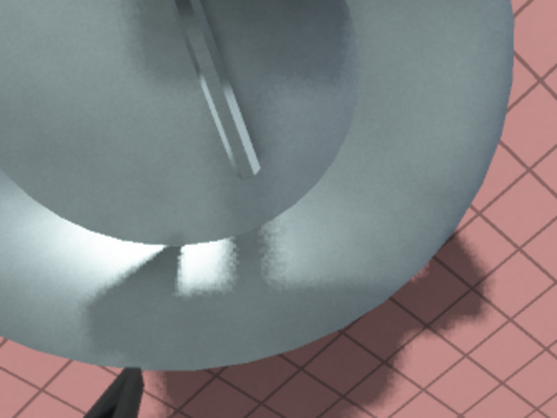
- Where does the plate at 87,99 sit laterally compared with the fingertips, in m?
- left by 0.074 meters
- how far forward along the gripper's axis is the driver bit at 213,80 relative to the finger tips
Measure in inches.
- about 4.1 inches
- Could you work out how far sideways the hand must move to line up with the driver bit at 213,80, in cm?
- left by 3.8 centimeters
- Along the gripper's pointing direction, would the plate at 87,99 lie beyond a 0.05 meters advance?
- yes
